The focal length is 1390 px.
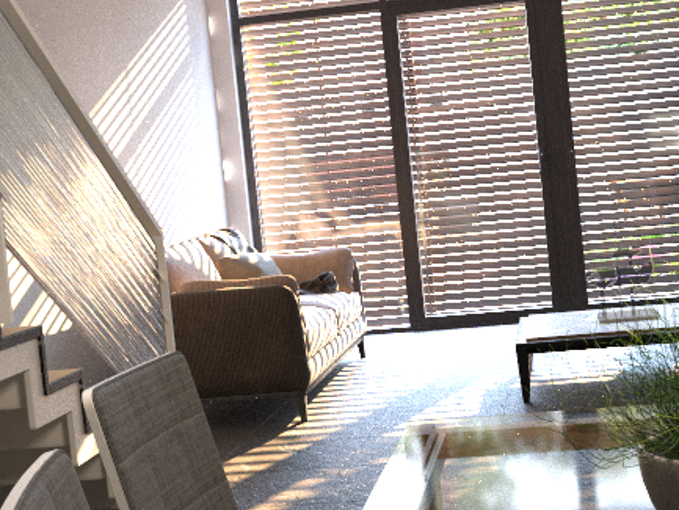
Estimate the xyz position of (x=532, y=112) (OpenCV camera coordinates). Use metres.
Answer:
(1.39, -1.03, 10.03)

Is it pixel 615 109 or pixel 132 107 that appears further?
pixel 615 109

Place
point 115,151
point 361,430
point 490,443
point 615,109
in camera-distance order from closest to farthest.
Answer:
point 490,443 → point 361,430 → point 115,151 → point 615,109

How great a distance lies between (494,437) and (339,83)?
7996mm

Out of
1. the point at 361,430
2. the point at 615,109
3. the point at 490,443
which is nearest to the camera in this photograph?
the point at 490,443

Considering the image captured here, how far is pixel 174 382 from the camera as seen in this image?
231 cm

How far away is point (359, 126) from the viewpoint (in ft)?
33.5

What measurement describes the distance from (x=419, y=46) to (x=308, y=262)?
2.20 m

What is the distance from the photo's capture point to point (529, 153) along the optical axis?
10052 mm

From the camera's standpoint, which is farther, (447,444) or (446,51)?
(446,51)

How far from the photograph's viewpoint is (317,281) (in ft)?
27.8

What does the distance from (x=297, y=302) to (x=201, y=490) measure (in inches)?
179

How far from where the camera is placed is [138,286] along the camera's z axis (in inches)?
186

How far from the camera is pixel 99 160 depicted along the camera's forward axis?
4440 mm

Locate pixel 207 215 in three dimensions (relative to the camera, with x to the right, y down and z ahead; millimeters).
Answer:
(-913, -272, 9617)

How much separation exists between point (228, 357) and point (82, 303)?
2.71m

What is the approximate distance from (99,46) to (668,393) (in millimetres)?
6345

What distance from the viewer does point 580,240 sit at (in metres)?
9.97

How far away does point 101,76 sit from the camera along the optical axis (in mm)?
7565

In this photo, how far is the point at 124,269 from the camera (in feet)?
15.1

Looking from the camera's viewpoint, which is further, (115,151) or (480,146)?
(480,146)

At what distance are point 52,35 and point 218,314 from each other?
161 centimetres

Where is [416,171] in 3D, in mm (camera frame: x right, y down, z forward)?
(563, -610, 10185)
